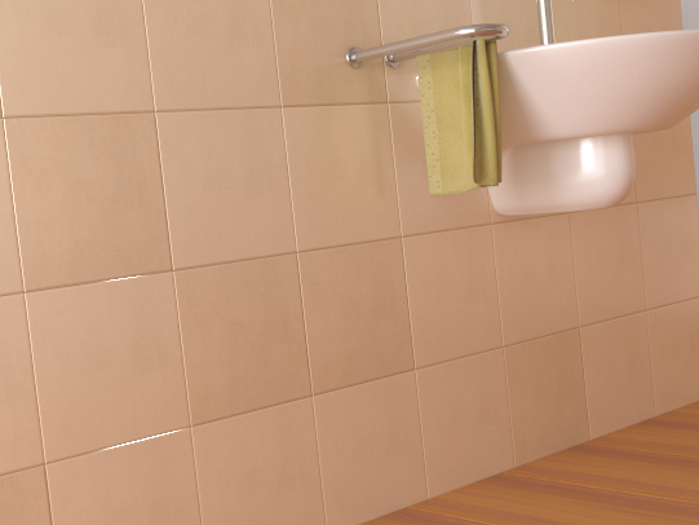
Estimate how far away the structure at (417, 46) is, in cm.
212.1
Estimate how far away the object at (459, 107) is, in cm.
216.4
